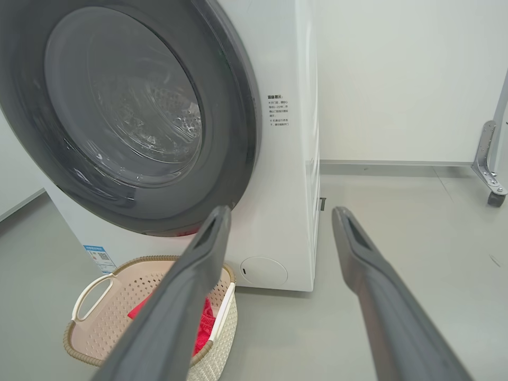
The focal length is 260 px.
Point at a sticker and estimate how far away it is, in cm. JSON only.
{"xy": [279, 109], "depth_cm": 36.4}
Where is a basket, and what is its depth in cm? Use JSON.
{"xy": [95, 329], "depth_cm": 47.5}
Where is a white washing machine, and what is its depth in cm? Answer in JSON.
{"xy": [156, 97], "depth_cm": 42.4}
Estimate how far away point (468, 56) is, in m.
0.706
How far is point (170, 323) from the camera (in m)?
0.065
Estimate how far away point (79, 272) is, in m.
0.755
